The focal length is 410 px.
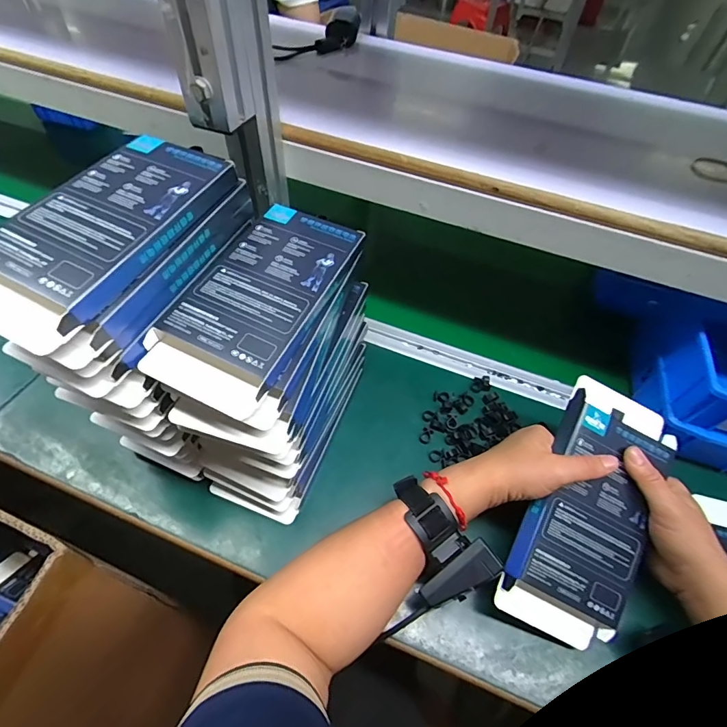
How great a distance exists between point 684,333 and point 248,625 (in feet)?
1.720

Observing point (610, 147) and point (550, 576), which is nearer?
point (550, 576)

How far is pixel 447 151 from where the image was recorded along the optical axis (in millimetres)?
509

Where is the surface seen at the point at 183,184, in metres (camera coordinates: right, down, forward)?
(-0.136, -0.135, 0.312)

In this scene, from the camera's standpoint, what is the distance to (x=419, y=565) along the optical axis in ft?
1.133

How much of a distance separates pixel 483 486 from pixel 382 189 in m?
0.308

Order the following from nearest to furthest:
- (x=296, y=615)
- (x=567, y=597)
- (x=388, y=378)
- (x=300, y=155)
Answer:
1. (x=296, y=615)
2. (x=567, y=597)
3. (x=300, y=155)
4. (x=388, y=378)

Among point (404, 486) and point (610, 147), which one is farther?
point (610, 147)

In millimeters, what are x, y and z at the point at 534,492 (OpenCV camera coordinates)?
(145, 109, 351)

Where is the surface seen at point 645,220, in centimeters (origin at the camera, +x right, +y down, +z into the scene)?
(24.3, -12.3, 35.6)

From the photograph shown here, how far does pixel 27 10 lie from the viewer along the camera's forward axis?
25.04 inches

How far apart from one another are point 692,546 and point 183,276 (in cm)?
46.0

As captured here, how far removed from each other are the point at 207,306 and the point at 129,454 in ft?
0.738

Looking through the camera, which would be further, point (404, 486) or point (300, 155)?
point (300, 155)

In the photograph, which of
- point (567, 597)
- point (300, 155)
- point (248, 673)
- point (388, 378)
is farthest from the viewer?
point (388, 378)

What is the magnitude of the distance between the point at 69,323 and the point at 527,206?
0.375m

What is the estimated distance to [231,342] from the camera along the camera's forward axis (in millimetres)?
303

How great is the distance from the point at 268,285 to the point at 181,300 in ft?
0.219

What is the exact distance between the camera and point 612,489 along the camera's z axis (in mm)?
367

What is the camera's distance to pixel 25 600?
336mm

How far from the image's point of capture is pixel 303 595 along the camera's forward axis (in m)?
0.310

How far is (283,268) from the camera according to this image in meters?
0.346

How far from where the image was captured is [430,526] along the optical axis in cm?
34.2
